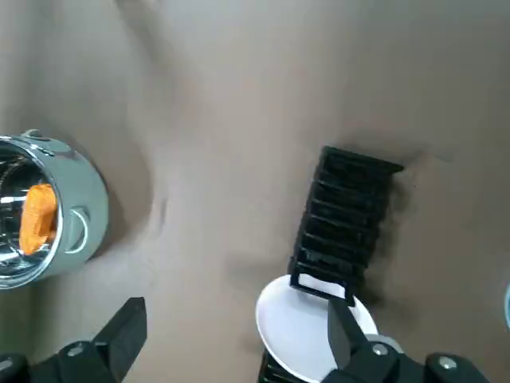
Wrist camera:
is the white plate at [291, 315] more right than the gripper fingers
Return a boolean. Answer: True
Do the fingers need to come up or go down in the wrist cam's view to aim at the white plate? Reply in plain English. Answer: Down, toward the white plate.
